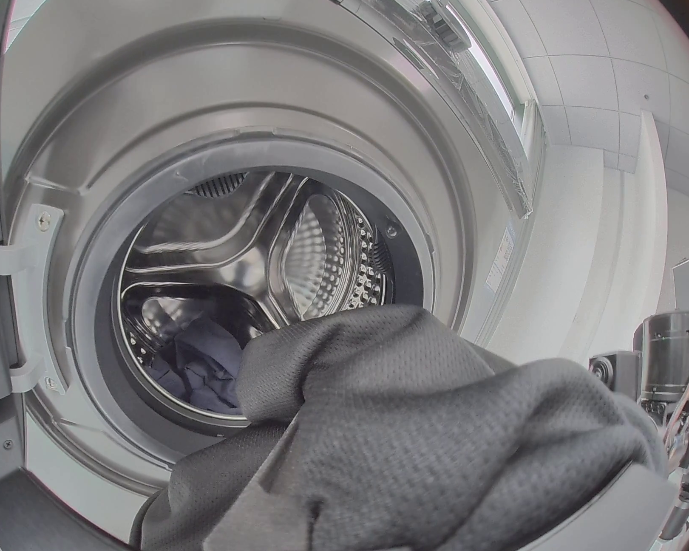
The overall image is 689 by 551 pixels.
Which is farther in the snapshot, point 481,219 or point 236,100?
point 481,219

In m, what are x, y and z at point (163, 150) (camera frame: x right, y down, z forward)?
(-0.089, -0.066, 0.082)

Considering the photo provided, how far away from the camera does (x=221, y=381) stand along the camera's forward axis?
0.883 ft

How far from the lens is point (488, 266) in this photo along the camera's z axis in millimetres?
272

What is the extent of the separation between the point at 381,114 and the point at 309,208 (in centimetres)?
31.7

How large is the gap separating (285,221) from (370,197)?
28.5 cm

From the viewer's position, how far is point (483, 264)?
10.33 inches

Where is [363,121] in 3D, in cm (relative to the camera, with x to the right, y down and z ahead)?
(1.5, -10.9, 14.0)

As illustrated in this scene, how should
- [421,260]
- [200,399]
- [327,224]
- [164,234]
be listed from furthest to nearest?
[327,224], [164,234], [200,399], [421,260]

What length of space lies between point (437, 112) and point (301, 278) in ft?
1.26

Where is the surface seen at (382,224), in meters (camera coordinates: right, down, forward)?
(0.035, -0.047, 0.201)

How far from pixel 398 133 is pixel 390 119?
0.040 feet

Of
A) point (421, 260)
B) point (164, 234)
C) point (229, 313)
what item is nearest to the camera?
point (421, 260)

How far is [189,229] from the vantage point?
32.5 centimetres

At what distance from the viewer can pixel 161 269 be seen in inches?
12.30

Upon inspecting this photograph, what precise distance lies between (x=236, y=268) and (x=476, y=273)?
37.8 centimetres

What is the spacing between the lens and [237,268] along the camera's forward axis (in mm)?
373

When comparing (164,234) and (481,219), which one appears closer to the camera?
(481,219)

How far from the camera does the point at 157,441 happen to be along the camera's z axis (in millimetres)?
117

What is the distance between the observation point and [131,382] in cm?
13.1

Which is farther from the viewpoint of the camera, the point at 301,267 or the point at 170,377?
the point at 301,267

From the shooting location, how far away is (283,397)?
8.8cm

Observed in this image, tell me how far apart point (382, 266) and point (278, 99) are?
0.620ft
